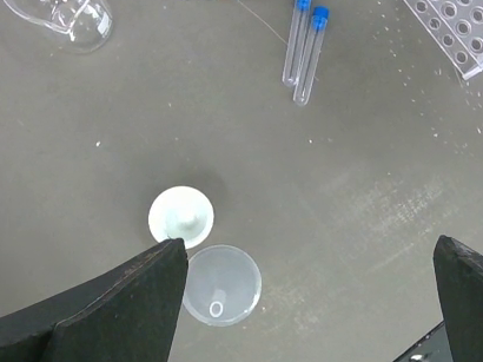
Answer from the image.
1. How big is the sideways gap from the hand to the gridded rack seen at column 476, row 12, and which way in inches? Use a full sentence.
Measured left/right from the fingertips, the gridded rack sits 6.0 inches right.
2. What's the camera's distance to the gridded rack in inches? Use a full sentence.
Relative to the camera, the gridded rack sits at a depth of 16.4 inches.
